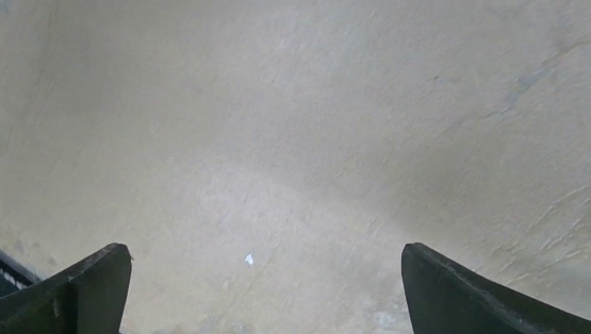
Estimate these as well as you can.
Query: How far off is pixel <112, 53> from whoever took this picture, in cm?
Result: 29 cm.
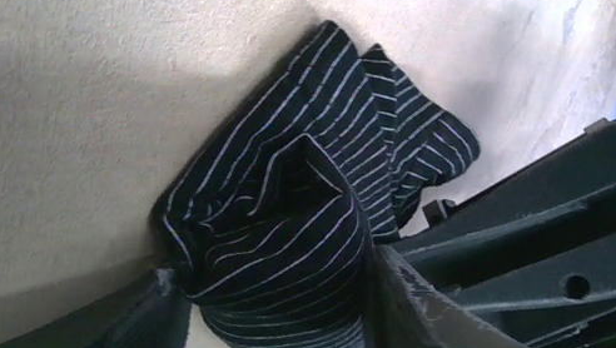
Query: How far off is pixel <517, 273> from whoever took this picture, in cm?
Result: 18 cm.
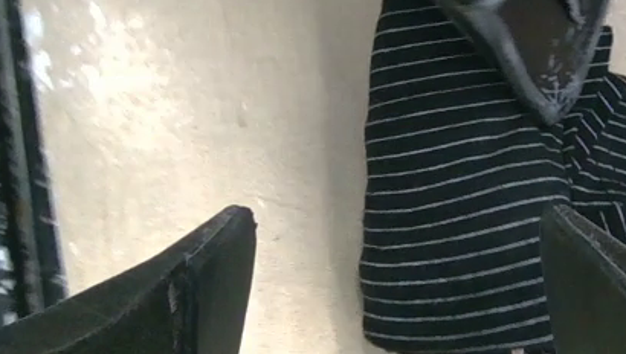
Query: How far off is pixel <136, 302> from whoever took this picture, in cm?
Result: 9 cm.
